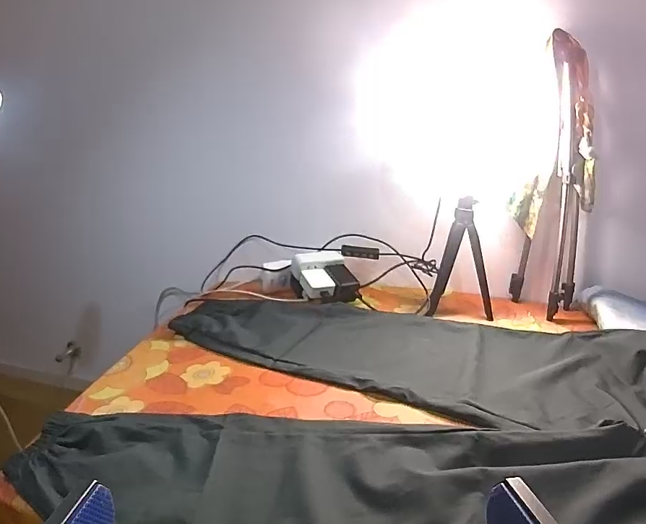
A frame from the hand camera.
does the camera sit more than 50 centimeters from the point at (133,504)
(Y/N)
N
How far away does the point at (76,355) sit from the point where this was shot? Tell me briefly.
Somewhere near 106.9 centimeters.
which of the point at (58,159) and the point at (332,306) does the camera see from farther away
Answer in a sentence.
I'd go with the point at (58,159).
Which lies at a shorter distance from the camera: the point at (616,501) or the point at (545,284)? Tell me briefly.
The point at (616,501), I think.
